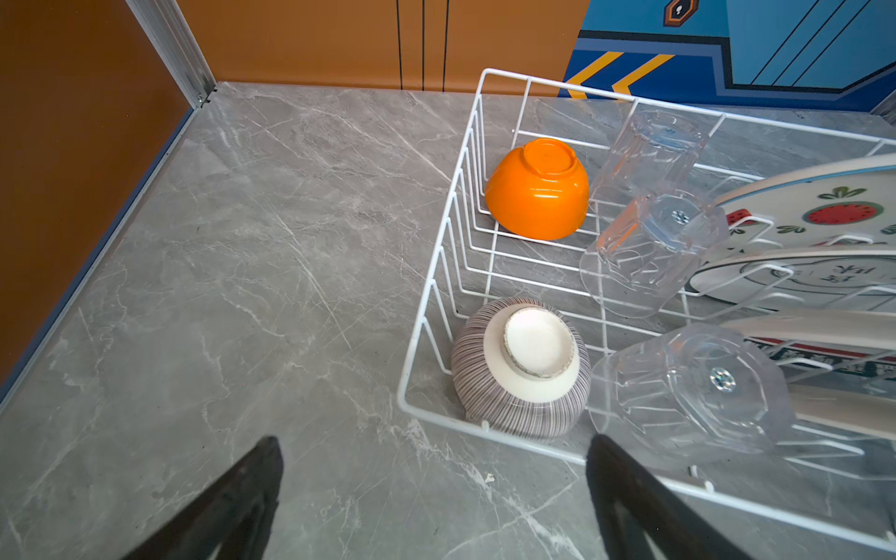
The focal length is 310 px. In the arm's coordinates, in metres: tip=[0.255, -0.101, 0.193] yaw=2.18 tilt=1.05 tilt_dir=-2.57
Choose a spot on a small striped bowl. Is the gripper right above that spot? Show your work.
Small striped bowl: at (521, 368)
Spot straight below the gripper: (419, 480)
Offset right in the image: about 0.066 m
Offset up in the image: about 0.058 m
Image right, in the arm's axes = (cos(yaw), sin(yaw)) = (cos(2.18), sin(2.18)) = (-0.572, 0.820)
Image up, in the arm's axes = (-sin(yaw), cos(yaw)) = (-0.820, -0.572)
Move = offset right * image right + offset up * image up = 0.066 * (-0.572, 0.820) + 0.058 * (-0.820, -0.572) = (-0.085, 0.021) m
Goal = tip + move = (0.255, -0.101) + (-0.085, 0.021) = (0.170, -0.080) m
Distance to move = sqrt((-0.085)^2 + 0.021^2) = 0.088 m
Lined up (within 0.02 m)? 0.088 >= 0.02, so no
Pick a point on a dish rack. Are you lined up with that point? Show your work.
Dish rack: at (486, 263)
Spot straight below the gripper: (419, 480)
Offset right in the image: about 0.071 m
Offset up in the image: about 0.191 m
Image right, in the arm's axes = (cos(yaw), sin(yaw)) = (cos(2.18), sin(2.18)) = (-0.572, 0.820)
Image up, in the arm's axes = (-sin(yaw), cos(yaw)) = (-0.820, -0.572)
Move = offset right * image right + offset up * image up = 0.071 * (-0.572, 0.820) + 0.191 * (-0.820, -0.572) = (-0.197, -0.051) m
Goal = tip + move = (0.255, -0.101) + (-0.197, -0.051) = (0.058, -0.152) m
Distance to move = sqrt((-0.197)^2 + (-0.051)^2) = 0.203 m
Lined up (within 0.02 m)? 0.203 >= 0.02, so no
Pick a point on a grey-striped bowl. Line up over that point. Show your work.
Grey-striped bowl: at (536, 421)
Spot straight below the gripper: (419, 480)
Offset right in the image: about 0.079 m
Offset up in the image: about 0.030 m
Image right, in the arm's axes = (cos(yaw), sin(yaw)) = (cos(2.18), sin(2.18)) = (-0.572, 0.820)
Image up, in the arm's axes = (-sin(yaw), cos(yaw)) = (-0.820, -0.572)
Move = offset right * image right + offset up * image up = 0.079 * (-0.572, 0.820) + 0.030 * (-0.820, -0.572) = (-0.070, 0.048) m
Goal = tip + move = (0.255, -0.101) + (-0.070, 0.048) = (0.185, -0.053) m
Distance to move = sqrt((-0.070)^2 + 0.048^2) = 0.085 m
Already lined up (within 0.02 m)? 0.085 >= 0.02, so no
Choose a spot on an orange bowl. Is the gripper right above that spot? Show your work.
Orange bowl: at (536, 189)
Spot straight below the gripper: (419, 480)
Offset right in the image: about 0.111 m
Offset up in the image: about 0.229 m
Image right, in the arm's axes = (cos(yaw), sin(yaw)) = (cos(2.18), sin(2.18)) = (-0.572, 0.820)
Image up, in the arm's axes = (-sin(yaw), cos(yaw)) = (-0.820, -0.572)
Move = offset right * image right + offset up * image up = 0.111 * (-0.572, 0.820) + 0.229 * (-0.820, -0.572) = (-0.251, -0.040) m
Goal = tip + move = (0.255, -0.101) + (-0.251, -0.040) = (0.004, -0.141) m
Distance to move = sqrt((-0.251)^2 + (-0.040)^2) = 0.254 m
Lined up (within 0.02 m)? 0.254 >= 0.02, so no
